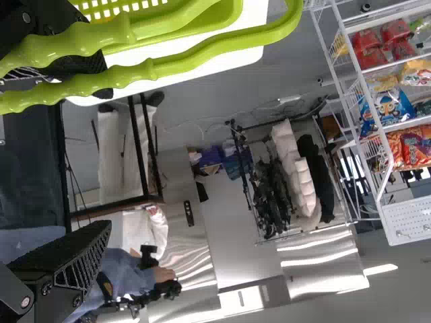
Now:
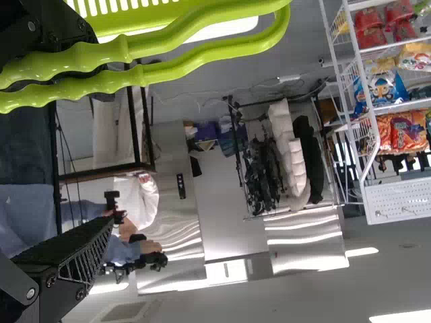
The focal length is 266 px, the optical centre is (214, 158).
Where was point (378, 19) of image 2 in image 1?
[376, 39]
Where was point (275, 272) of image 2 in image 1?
[292, 297]
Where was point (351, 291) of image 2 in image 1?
[375, 313]
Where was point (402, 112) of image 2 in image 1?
[411, 127]
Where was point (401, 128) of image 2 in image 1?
[412, 144]
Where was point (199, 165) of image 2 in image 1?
[205, 190]
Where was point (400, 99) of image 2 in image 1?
[407, 115]
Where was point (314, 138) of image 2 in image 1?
[320, 156]
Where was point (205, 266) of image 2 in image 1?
[218, 295]
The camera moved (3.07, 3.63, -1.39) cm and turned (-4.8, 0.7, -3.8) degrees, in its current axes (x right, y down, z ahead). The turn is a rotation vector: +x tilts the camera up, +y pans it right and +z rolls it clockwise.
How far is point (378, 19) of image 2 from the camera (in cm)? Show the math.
Same point in image 1: (376, 39)
Lens distortion: small
With the camera's turn undone = (376, 39) rotated by (4.8, -0.7, 3.8) degrees = (387, 24)
Parallax in x = 387 - 378 = 9 px, too small to triangulate
Estimated depth: about 128.0 cm
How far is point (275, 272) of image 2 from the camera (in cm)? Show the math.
Same point in image 1: (292, 297)
Lens distortion: small
With the camera's turn undone = (292, 297) rotated by (4.8, -0.7, 3.8) degrees = (277, 274)
Parallax in x = 277 - 275 = 2 px, too small to triangulate
Estimated depth: about 363.3 cm
